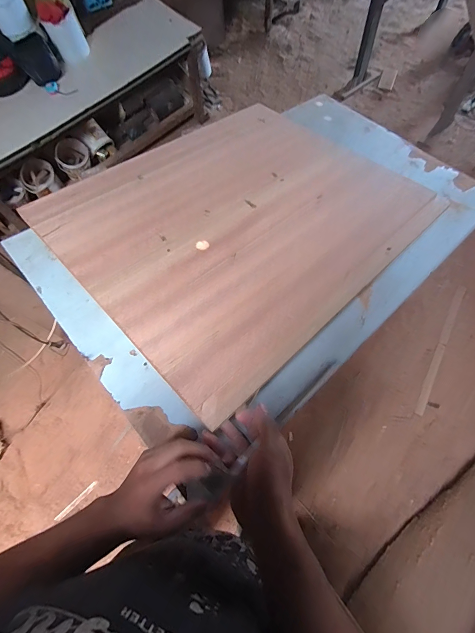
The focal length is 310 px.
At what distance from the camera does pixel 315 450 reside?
1.314 meters

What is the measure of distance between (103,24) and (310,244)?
200.6cm

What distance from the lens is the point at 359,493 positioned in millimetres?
1237

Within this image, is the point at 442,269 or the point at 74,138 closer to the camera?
the point at 442,269

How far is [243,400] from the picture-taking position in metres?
0.454

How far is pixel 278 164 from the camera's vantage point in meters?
0.763

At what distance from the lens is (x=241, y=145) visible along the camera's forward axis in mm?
808

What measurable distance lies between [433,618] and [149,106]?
8.644 feet

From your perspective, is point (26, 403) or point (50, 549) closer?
point (50, 549)

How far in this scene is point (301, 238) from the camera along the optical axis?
2.063 ft

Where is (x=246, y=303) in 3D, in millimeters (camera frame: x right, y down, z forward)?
(16, -22, 539)

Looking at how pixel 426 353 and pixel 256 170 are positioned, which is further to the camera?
pixel 426 353

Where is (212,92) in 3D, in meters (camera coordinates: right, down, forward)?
(-0.180, -1.584, 2.182)

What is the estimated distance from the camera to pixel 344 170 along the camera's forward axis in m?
0.767

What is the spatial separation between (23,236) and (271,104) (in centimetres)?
210.0

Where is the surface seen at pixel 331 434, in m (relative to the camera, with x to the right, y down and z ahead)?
(0.416, 0.520, 1.362)

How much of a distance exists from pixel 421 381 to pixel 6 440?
1922 mm

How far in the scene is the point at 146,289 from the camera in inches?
21.77

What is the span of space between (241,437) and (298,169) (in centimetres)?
63.4

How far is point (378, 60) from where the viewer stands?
2168mm

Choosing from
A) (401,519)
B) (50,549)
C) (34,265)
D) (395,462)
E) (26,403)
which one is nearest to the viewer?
(50,549)

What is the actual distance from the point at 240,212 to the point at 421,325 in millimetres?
1287

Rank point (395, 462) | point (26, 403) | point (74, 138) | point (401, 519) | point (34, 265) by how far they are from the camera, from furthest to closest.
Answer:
point (74, 138) > point (26, 403) > point (395, 462) > point (401, 519) > point (34, 265)
